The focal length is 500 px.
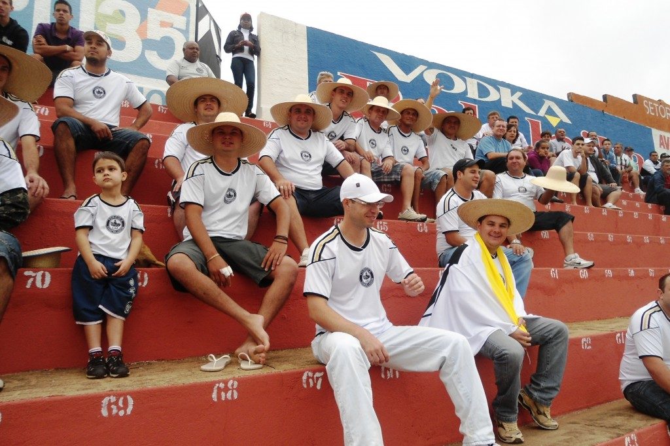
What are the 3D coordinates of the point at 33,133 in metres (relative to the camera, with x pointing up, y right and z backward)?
(0.57, -1.91, -3.17)

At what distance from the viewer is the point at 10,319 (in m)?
2.31

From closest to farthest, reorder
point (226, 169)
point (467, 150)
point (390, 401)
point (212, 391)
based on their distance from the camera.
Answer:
point (212, 391)
point (390, 401)
point (226, 169)
point (467, 150)

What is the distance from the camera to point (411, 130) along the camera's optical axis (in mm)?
5469

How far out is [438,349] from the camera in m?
2.29

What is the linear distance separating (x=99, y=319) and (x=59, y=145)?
1.67 meters

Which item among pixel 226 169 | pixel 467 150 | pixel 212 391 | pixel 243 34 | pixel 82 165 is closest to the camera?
pixel 212 391

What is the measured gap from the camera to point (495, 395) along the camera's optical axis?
284 centimetres

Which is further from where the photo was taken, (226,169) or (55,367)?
(226,169)

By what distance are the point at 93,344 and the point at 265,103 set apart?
6.41m

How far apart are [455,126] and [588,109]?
1005 cm

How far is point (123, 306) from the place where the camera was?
2416 millimetres

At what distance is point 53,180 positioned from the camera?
360 centimetres

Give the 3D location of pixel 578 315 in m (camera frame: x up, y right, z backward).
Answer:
(-0.80, 2.10, -4.30)

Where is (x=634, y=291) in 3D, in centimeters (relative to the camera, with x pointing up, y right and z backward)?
(-67, 293, -488)

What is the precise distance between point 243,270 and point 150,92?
543 centimetres

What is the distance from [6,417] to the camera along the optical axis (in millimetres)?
1707

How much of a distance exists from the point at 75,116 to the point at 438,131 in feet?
12.2

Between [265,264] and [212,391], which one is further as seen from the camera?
[265,264]

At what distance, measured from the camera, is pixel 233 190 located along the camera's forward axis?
3004 mm

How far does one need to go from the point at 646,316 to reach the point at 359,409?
2.11 metres

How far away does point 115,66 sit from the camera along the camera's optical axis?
7.11 meters

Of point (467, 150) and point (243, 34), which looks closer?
point (467, 150)
